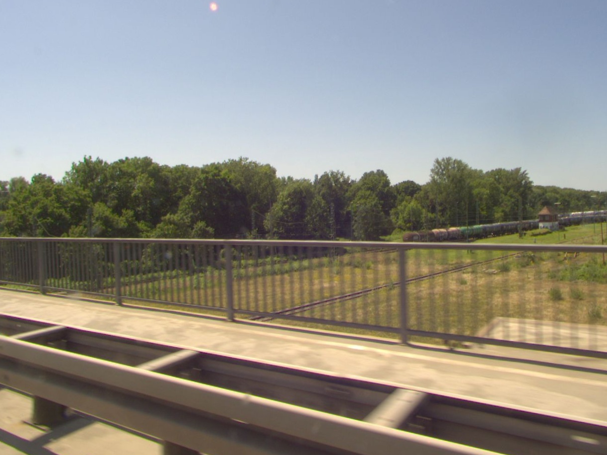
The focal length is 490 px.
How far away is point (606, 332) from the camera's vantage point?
33.5m

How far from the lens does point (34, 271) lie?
9.14 m

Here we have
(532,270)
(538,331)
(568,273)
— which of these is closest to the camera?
(538,331)

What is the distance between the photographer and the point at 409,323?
41602 mm

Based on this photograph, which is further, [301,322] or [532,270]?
[532,270]

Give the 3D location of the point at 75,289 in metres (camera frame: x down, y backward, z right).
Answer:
(0.99, -8.27, -3.80)

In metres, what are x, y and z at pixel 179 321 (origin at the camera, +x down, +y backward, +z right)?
(8.39, -45.84, -11.47)

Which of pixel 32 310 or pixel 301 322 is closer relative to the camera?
pixel 32 310

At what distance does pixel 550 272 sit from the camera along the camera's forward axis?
7172cm

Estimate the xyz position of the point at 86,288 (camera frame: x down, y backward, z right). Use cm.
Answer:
(93, -792, -347)

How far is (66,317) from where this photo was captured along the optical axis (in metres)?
6.73

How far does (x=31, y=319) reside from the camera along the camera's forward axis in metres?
6.76

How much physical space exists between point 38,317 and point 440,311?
4379cm

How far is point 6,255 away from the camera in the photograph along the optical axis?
977 cm

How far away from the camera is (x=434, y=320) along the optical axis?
42.4 m

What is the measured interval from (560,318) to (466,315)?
7.80 m

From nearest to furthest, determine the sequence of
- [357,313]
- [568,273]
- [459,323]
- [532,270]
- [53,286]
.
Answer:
[53,286]
[459,323]
[357,313]
[568,273]
[532,270]

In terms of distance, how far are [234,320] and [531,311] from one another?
28.0m

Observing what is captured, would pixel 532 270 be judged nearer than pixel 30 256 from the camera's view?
No

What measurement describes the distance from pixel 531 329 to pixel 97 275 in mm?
37991

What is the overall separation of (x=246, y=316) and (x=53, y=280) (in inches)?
1594

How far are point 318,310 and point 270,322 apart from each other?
6.48 metres

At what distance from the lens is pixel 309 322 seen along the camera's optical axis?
43591mm
